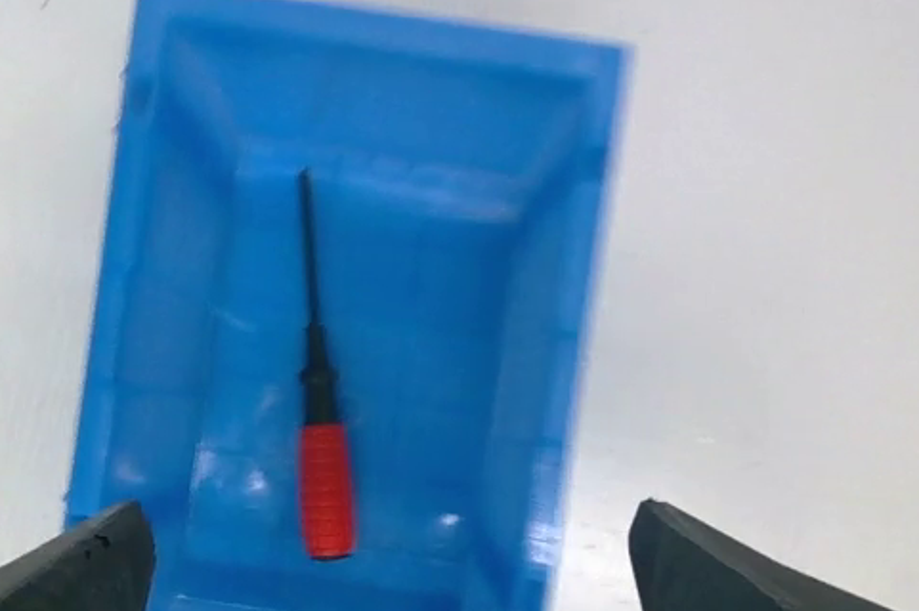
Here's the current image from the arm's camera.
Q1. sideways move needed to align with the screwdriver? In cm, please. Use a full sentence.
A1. The lateral move that lines the hand up with the screwdriver is 3.0 cm left.

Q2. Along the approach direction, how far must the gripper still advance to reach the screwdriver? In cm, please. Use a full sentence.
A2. Counting only the direction the gripper points, the screwdriver is ahead of the jaw tips by 12.4 cm.

